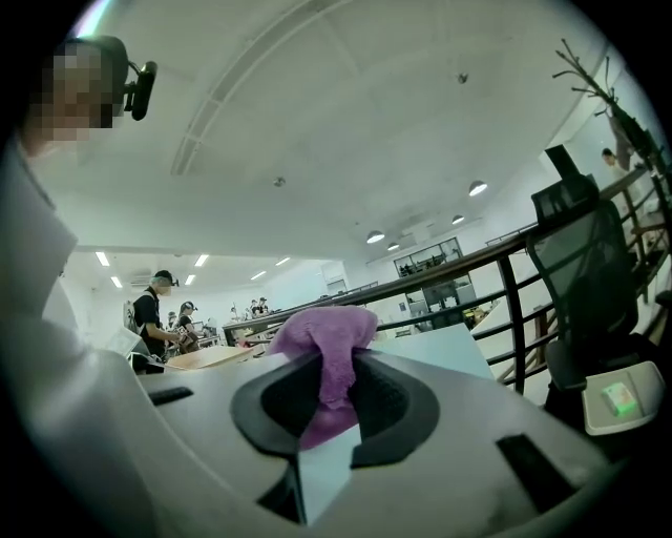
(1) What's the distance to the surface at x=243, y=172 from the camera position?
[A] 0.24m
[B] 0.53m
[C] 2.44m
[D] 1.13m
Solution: C
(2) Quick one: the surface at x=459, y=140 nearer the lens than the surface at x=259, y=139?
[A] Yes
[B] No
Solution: B
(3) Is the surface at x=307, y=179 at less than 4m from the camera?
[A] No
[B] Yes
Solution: B
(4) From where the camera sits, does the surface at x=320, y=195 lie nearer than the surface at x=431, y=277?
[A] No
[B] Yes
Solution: A
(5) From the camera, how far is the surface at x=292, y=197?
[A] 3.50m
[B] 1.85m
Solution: A
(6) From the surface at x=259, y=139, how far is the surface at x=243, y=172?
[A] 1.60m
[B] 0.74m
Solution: B
